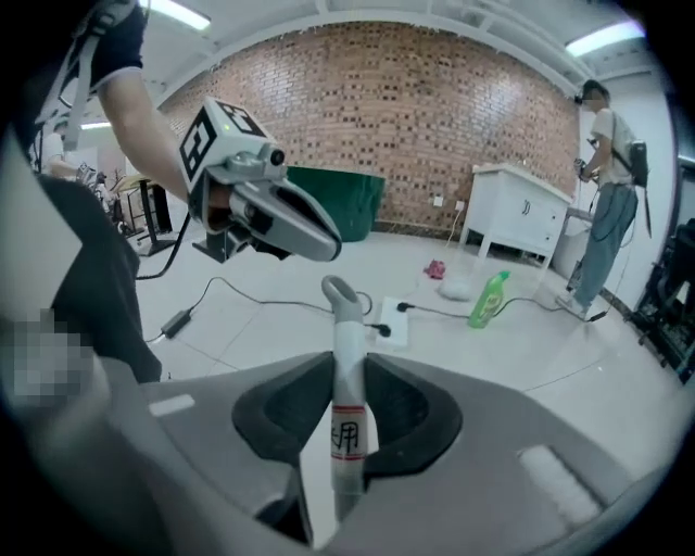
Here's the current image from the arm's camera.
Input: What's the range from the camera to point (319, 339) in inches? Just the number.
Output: 18.7
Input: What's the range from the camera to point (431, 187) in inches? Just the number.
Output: 56.2
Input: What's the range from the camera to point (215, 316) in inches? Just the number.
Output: 19.4
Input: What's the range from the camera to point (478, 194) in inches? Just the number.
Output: 49.1
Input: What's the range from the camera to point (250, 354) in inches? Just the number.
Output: 15.6
